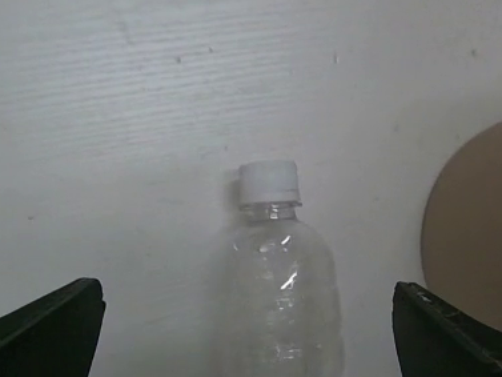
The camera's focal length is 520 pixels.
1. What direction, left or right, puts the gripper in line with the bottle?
right
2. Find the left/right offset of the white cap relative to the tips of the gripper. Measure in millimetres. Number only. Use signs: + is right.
7
